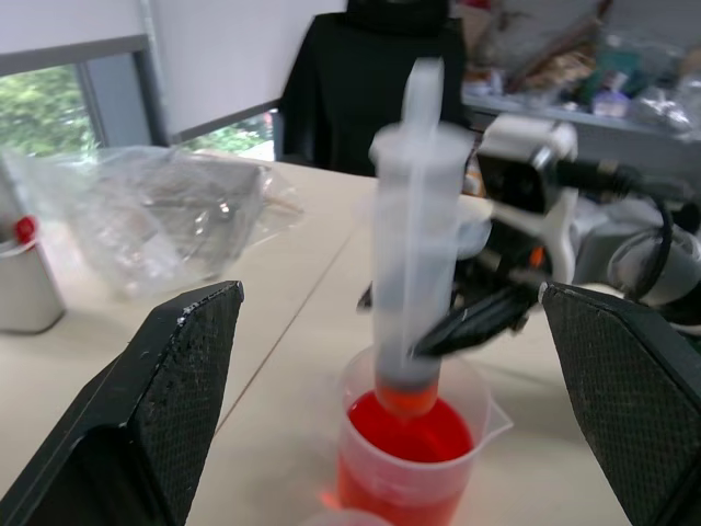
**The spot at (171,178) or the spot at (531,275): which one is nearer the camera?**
spot at (531,275)

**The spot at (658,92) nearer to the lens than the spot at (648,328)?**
no

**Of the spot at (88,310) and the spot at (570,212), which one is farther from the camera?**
spot at (88,310)

